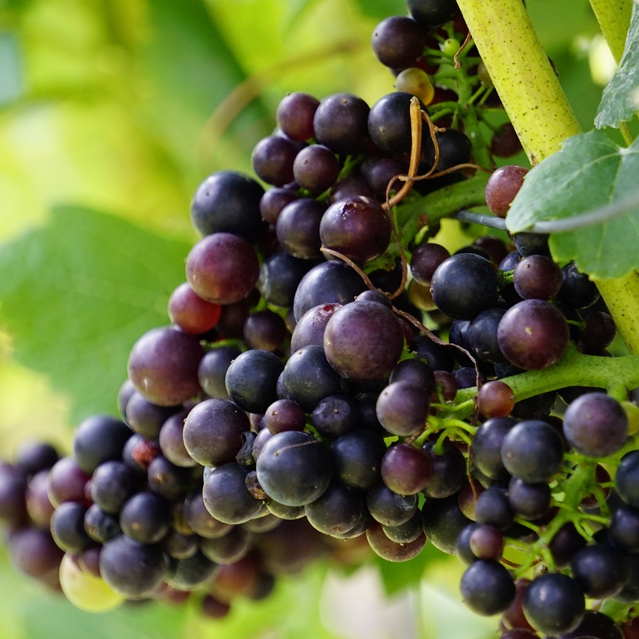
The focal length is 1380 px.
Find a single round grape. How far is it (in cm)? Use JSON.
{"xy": [294, 468], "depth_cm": 26.2}
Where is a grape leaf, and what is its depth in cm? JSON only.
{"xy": [625, 177], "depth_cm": 26.2}
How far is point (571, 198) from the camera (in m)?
0.26
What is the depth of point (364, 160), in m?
0.31
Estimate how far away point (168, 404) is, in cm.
32.3
